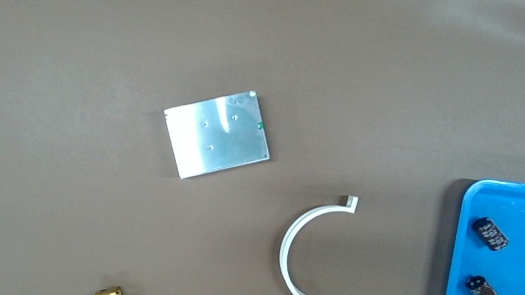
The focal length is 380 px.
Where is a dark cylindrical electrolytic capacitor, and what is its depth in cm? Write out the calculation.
Pixel: (489, 233)
Edges: (478, 219), (502, 248)
Span in pixels = sqrt((502 - 478)^2 + (248 - 219)^2) = 38 px
Actual span ≈ 5.4 cm
Distance = focal length * actual span / span in pixels = 380 * 5.4 / 38 = 54.0 cm
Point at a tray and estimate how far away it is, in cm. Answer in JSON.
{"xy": [517, 268], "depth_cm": 61.2}
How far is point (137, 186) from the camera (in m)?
0.574
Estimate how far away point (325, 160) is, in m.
0.584
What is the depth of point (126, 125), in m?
0.565
